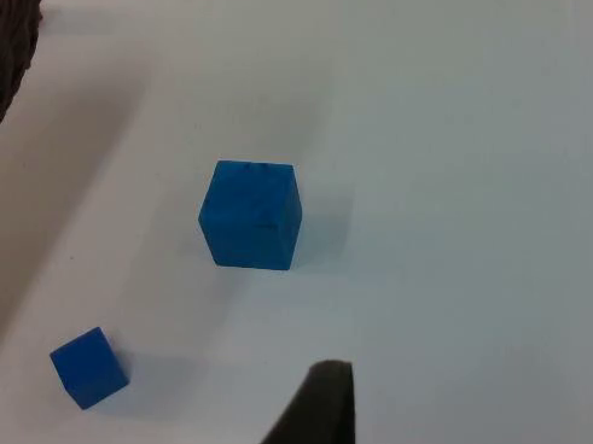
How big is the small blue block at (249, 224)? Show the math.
Real size ~ 6.7 cm
Endpoints: (246, 267), (254, 163)
Size in pixels = sqrt((254 - 246)**2 + (267 - 163)**2) = 104 px
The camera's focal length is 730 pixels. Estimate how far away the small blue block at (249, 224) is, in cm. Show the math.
Distance from the camera = focal length * real size / size in pixels = 730 * 6.7 / 104 = 47.0 cm
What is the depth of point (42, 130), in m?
0.563
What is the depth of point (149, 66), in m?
0.609
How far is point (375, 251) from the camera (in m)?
0.477
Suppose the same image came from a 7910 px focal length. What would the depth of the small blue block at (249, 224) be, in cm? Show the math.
Distance from the camera = focal length * real size / size in pixels = 7910 * 6.7 / 104 = 509.6 cm
